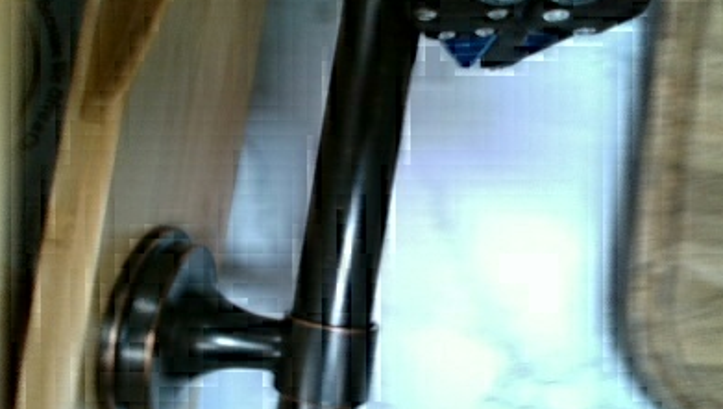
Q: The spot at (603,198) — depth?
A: 23.9 cm
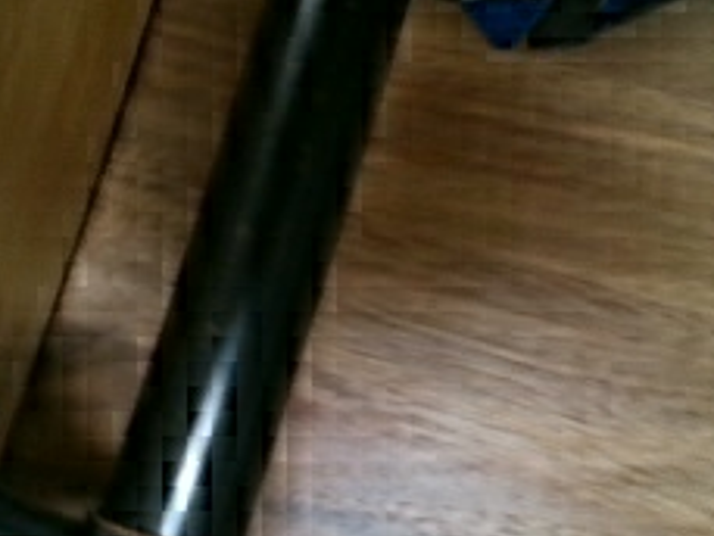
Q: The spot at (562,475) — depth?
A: 19.9 cm
